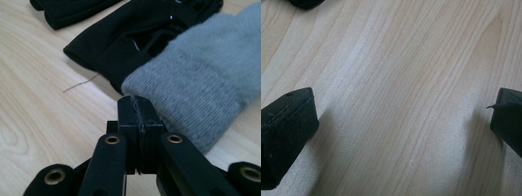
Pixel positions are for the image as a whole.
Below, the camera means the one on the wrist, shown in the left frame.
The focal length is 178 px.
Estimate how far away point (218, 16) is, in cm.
17.8
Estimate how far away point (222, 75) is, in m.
0.139
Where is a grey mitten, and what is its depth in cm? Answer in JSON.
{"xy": [214, 77], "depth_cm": 13.8}
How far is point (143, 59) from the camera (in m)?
0.179
